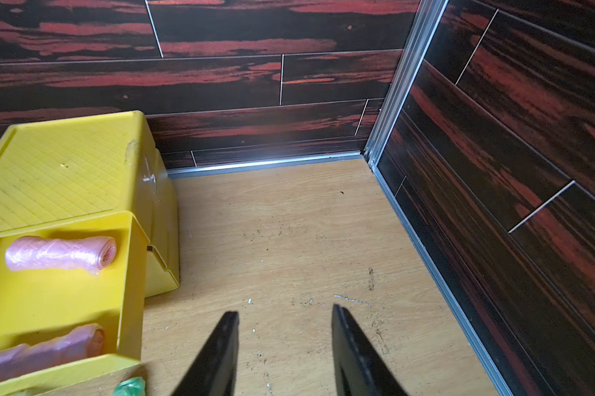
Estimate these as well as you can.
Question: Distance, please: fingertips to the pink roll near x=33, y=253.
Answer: Around 13.2 in to the pink roll near x=33, y=253.

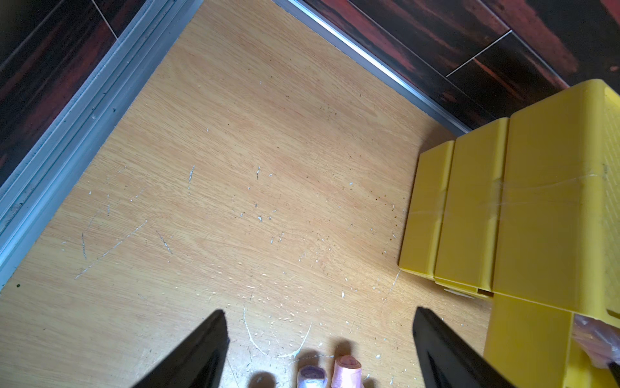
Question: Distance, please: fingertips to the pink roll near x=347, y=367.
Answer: Around 10.2 in to the pink roll near x=347, y=367.

